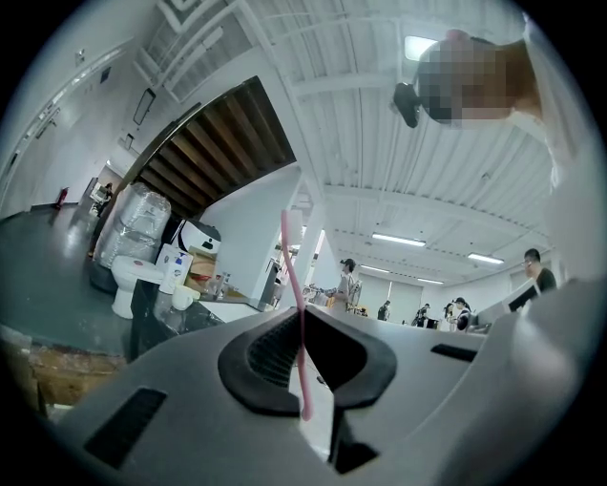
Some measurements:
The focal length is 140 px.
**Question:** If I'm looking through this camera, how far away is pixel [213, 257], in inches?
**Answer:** ~60 in

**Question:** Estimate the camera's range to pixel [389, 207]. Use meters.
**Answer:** ~2.45 m

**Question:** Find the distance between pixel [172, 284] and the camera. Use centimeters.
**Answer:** ~50 cm

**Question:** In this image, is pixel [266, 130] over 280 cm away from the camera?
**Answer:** no

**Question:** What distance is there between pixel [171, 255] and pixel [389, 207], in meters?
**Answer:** ~3.29 m

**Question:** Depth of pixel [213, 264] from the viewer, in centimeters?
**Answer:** ~149 cm

